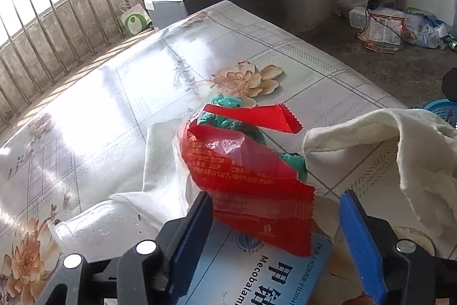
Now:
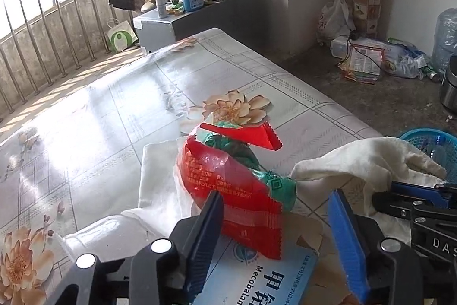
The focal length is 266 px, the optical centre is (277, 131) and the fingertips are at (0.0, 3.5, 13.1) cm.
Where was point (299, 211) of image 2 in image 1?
[313, 189]
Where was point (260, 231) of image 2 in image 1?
[264, 216]
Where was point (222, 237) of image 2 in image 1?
[220, 228]
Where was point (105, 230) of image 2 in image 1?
[98, 219]
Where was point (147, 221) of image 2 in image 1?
[145, 207]
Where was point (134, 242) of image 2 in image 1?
[126, 232]
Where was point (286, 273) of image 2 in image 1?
[294, 264]
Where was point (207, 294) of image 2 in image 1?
[204, 290]
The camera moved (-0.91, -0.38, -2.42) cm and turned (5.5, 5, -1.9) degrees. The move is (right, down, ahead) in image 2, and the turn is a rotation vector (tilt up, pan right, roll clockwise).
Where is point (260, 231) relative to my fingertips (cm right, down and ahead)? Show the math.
Match in image 1: (264, 216)
Lens distortion: small
Corrected for the turn = (264, 216) rotated by (-5.5, -5, 1.9) degrees = (236, 245)
Parallax in x = 236 - 260 = -24 px
Pixels from centre = 236 - 277 = -41 px
Depth = (focal length * move right - pixels from centre * move ahead) / parallax = (266 * (-0.91) - (-41) * (-2.42)) / (-24) = (-242.06 - 99.22) / (-24) = -341.28 / (-24) = 14.2 cm
Right of the camera: about -1.0 cm
Down from the camera: about 5.6 cm
Offset = (right, down, depth) - fingertips = (-1.0, 5.6, 14.2) - (0.0, 3.5, 13.1) = (-1.0, 2.1, 1.1) cm
Is that point where the fingertips would close? no
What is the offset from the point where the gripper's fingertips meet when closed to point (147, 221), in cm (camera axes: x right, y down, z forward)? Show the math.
Match in image 1: (145, 207)
Lens distortion: significant, but it mostly cancels in the depth
Corrected for the turn = (145, 207) rotated by (-5.5, -5, 1.9) degrees = (106, 235)
Parallax in x = 106 - 147 = -41 px
Pixels from centre = 106 - 277 = -171 px
Depth = (focal length * move right - pixels from centre * move ahead) / parallax = (266 * (-0.91) - (-171) * (-2.42)) / (-41) = (-242.06 - 413.82) / (-41) = -655.88 / (-41) = 16.0 cm
Right of the camera: about -9.0 cm
Down from the camera: about 6.3 cm
Offset = (right, down, depth) - fingertips = (-9.0, 6.3, 16.0) - (0.0, 3.5, 13.1) = (-9.0, 2.8, 2.9) cm
Is that point where the fingertips would close? no
